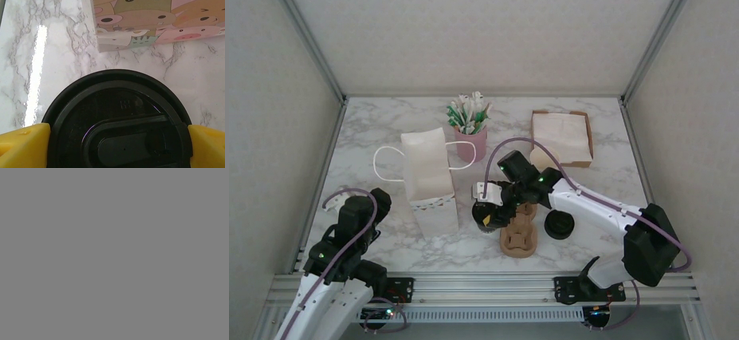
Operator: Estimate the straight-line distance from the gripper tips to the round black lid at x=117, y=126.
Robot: 4 mm
